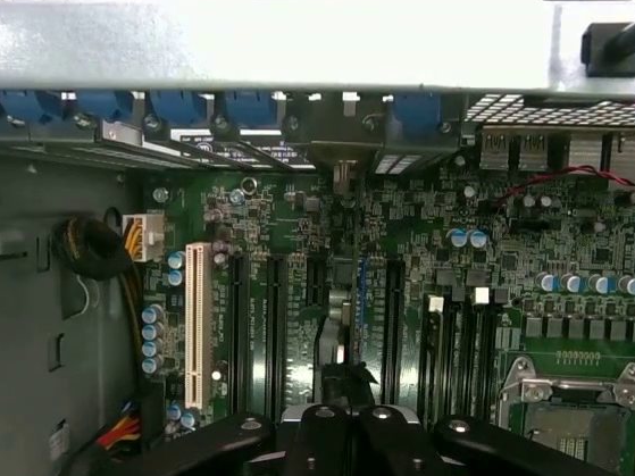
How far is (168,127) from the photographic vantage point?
0.418ft

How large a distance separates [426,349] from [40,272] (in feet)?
0.59

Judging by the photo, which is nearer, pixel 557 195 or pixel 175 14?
pixel 175 14

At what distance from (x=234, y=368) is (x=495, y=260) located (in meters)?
0.15

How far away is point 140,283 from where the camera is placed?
0.24m

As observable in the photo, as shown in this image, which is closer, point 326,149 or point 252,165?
point 326,149

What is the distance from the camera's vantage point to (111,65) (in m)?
0.08

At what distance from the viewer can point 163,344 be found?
0.797 feet

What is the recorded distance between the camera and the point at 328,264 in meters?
0.23

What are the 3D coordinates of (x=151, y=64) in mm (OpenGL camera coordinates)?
(-31, 32, -83)

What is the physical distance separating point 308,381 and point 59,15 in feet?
0.66

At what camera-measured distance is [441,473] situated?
0.08 m

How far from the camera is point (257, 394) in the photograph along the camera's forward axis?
24.1 centimetres

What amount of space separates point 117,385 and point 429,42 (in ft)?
0.75

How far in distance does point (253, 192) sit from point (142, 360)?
0.11 m

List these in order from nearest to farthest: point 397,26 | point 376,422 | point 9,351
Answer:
point 397,26
point 376,422
point 9,351

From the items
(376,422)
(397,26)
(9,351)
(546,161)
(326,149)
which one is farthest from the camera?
(546,161)

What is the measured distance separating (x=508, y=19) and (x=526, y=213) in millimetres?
163

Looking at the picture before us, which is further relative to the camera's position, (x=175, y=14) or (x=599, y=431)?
(x=599, y=431)

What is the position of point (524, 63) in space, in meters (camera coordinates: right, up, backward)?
(0.036, 0.031, -0.077)

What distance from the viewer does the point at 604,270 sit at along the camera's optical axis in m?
0.22

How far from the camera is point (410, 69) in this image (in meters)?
0.08

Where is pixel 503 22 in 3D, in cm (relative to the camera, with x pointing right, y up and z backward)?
(3.3, 3.8, -7.7)
